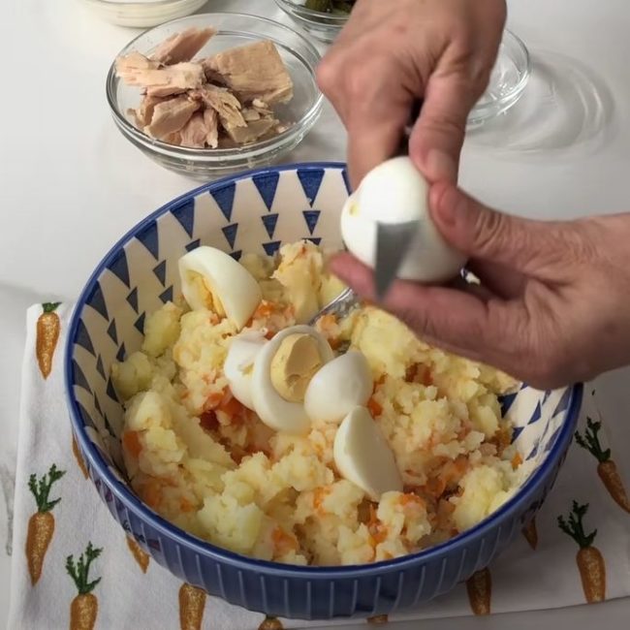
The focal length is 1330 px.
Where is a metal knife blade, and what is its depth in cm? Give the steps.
Location: (393, 232)
Edges: (380, 299), (419, 100)
Span in the image = √((419 - 380)² + (299 - 100)²) = 203 px
Real span ≈ 7.7 cm
Distance from the camera = focal length · real span / span in the image = 1330 · 7.7 / 203 = 50.4 cm
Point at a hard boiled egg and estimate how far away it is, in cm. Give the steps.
Location: (398, 206)
Edges: (363, 177), (446, 280)
Span in the image = √((446 - 363)² + (280 - 177)²) = 132 px
Real span ≈ 5.3 cm
Distance from the camera = focal length · real span / span in the image = 1330 · 5.3 / 132 = 53.4 cm
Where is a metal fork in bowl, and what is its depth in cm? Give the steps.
Location: (338, 305)
Edges: (308, 323), (356, 296)
Span in the image = √((356 - 308)² + (323 - 296)²) = 55 px
Real span ≈ 2.7 cm
Distance from the camera = focal length · real span / span in the image = 1330 · 2.7 / 55 = 65.3 cm
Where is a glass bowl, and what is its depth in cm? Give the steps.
Location: (225, 40)
Edges: (114, 121), (314, 75)
Span in the image = √((314 - 114)² + (121 - 75)²) = 205 px
Real span ≈ 12.0 cm
Distance from the camera = focal length · real span / span in the image = 1330 · 12.0 / 205 = 77.9 cm
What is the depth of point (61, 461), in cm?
62.9
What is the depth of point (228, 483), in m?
0.586
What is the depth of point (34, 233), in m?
0.739
